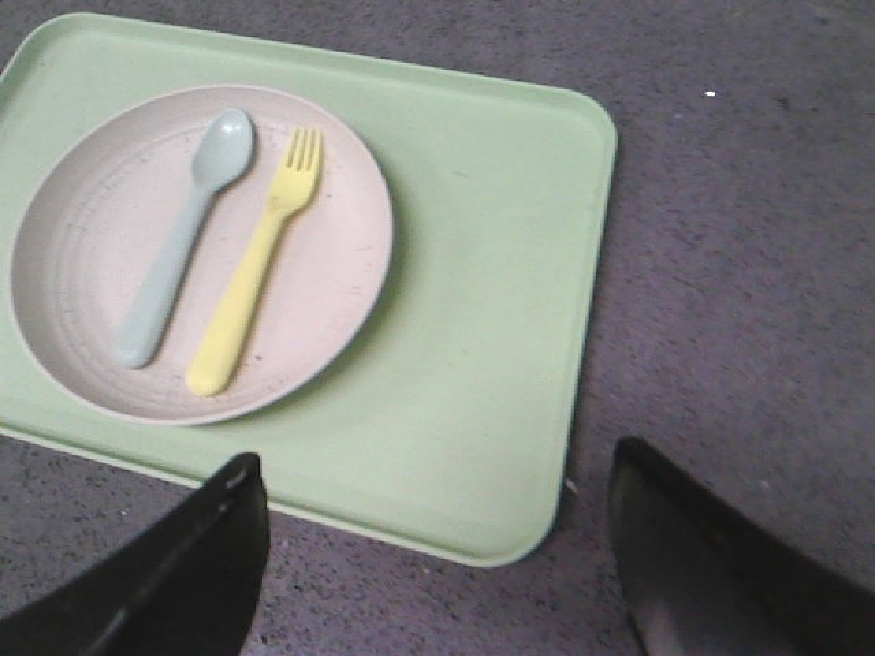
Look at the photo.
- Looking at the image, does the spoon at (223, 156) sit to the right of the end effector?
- No
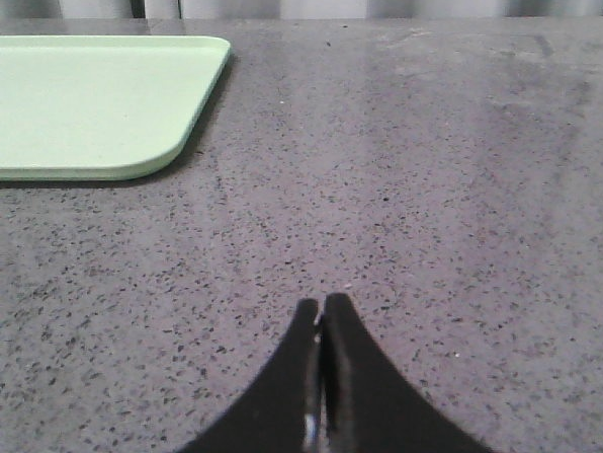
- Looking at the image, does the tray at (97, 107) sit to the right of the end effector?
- No
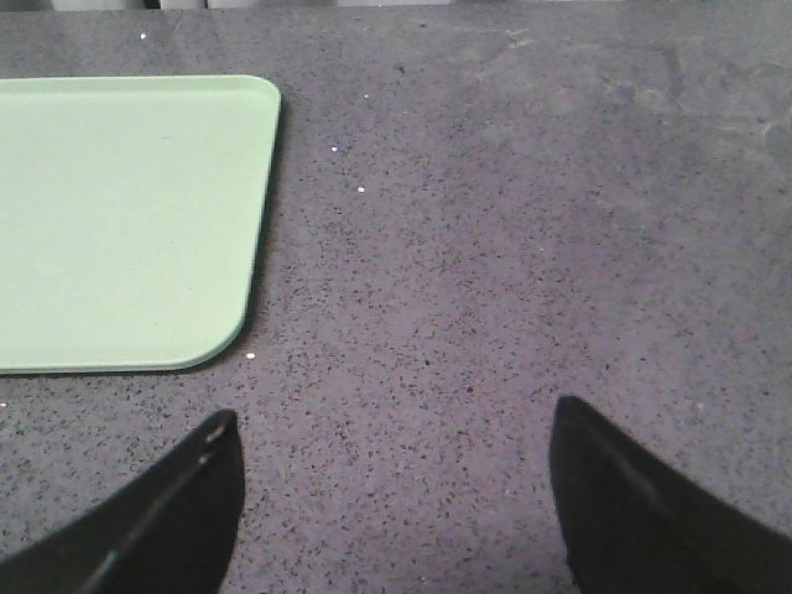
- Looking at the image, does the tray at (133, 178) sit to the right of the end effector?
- No
